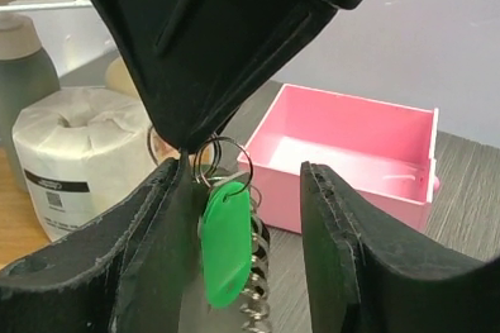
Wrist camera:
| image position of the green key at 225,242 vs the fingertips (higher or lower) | lower |
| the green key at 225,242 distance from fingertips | 2.1 cm |
